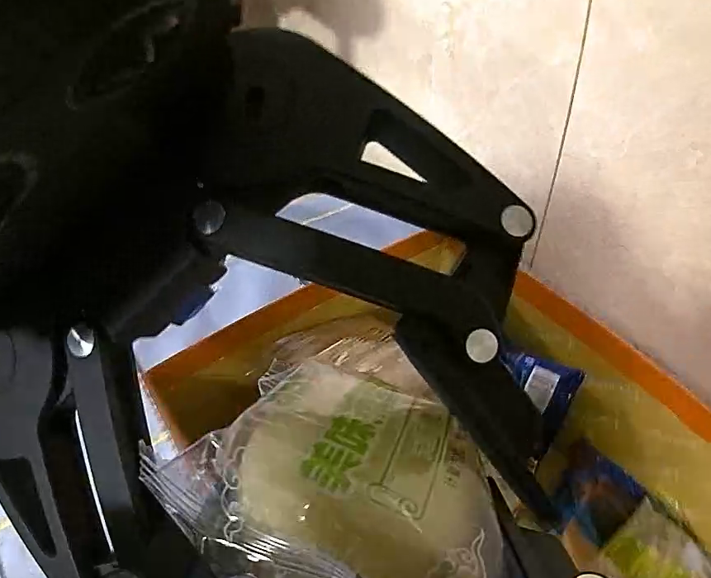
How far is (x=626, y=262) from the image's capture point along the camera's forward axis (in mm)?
355

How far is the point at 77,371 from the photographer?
0.090m

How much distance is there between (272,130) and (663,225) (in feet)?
1.057

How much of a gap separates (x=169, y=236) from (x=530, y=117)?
36.3 cm

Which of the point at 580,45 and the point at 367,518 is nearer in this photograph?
the point at 367,518

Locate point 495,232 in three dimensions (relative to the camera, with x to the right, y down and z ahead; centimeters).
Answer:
(2.9, -1.2, 10.4)

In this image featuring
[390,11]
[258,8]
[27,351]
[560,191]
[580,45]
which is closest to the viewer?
[27,351]

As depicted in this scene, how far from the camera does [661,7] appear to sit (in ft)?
0.811

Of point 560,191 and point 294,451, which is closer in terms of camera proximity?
point 294,451

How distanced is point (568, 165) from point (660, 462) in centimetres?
23.1

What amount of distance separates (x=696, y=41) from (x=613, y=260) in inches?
7.30

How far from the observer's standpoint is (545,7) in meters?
0.322

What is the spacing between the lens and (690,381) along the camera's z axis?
33.0 centimetres

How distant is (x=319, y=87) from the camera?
3.76 inches

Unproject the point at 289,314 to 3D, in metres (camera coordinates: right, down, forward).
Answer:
(-0.032, 0.012, 0.244)

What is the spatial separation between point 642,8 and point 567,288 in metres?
0.245

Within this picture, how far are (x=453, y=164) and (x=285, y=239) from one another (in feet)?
0.128

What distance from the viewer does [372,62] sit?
1.702 feet

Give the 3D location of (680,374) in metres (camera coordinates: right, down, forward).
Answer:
(0.256, 0.059, 0.337)

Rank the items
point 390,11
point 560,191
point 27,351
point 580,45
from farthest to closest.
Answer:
1. point 390,11
2. point 560,191
3. point 580,45
4. point 27,351

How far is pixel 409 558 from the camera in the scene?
9.2 centimetres

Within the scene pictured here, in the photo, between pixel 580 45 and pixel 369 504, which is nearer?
pixel 369 504

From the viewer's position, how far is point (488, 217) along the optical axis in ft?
0.341
